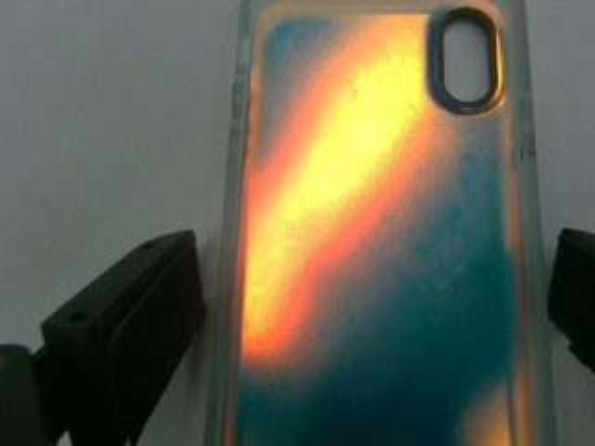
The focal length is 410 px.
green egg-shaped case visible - No.
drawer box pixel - Not in the image.
